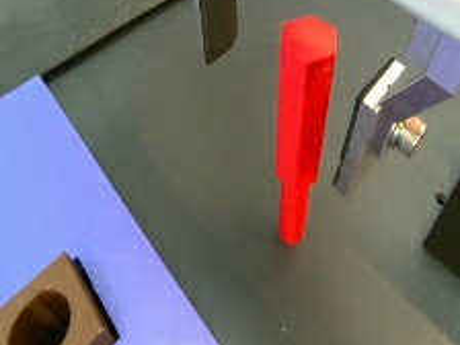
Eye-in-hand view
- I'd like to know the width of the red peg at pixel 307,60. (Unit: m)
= 0.019
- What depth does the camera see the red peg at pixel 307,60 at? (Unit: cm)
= 10.9
